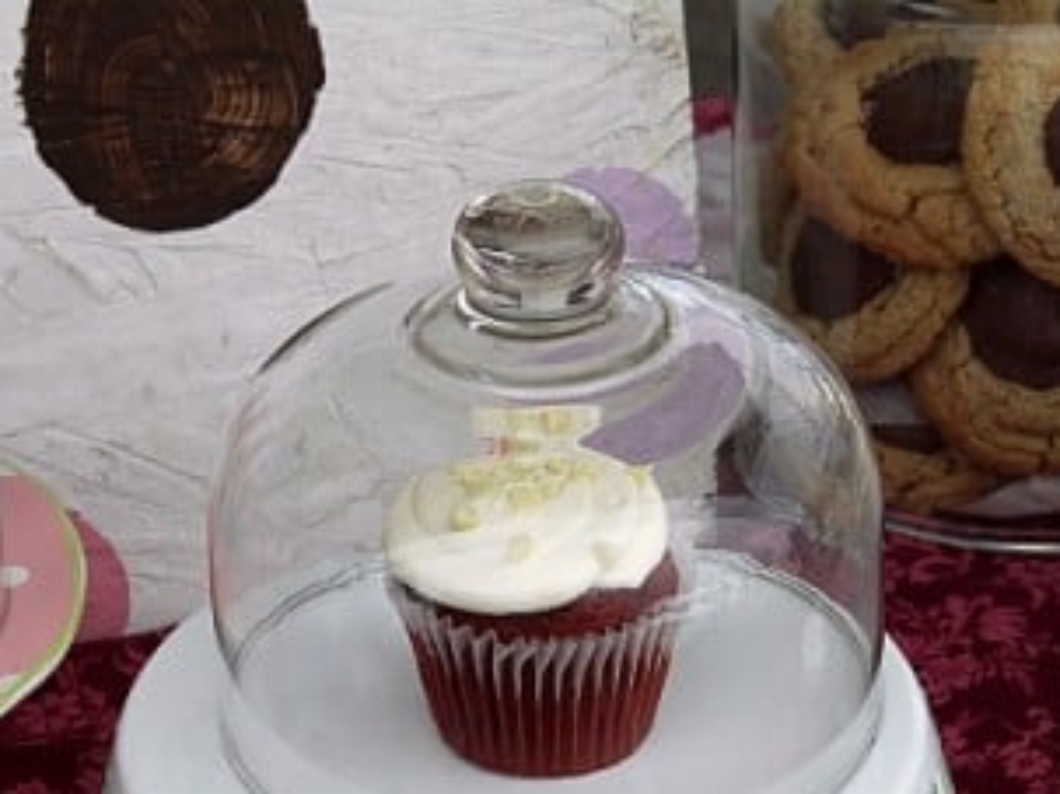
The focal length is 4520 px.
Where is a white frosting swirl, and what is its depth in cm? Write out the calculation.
Location: (526, 529)
Endpoints: (383, 543), (666, 515)
Size in the image = sqrt((666 - 383)**2 + (543 - 515)**2) = 284 px
Real size ~ 6.7 cm
Distance from the camera = focal length * real size / size in the image = 4520 * 6.7 / 284 = 106.6 cm
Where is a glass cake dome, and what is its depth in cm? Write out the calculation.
Location: (547, 568)
Endpoints: (218, 617), (876, 505)
Size in the image = sqrt((876 - 218)**2 + (617 - 505)**2) = 667 px
Real size ~ 16.2 cm
Distance from the camera = focal length * real size / size in the image = 4520 * 16.2 / 667 = 109.8 cm
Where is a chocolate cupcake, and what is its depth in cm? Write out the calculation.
Location: (536, 599)
Endpoints: (512, 414), (557, 774)
Size in the image = sqrt((557 - 512)**2 + (774 - 414)**2) = 363 px
Real size ~ 8.6 cm
Distance from the camera = focal length * real size / size in the image = 4520 * 8.6 / 363 = 107.1 cm
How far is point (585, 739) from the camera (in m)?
1.083
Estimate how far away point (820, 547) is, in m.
1.151
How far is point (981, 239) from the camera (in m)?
1.306
